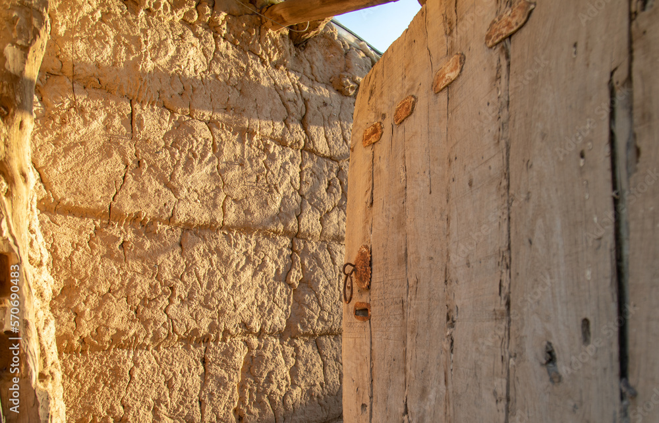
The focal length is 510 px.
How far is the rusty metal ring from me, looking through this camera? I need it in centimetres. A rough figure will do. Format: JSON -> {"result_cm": 107}
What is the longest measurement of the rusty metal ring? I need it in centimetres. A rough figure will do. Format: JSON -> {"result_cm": 8}
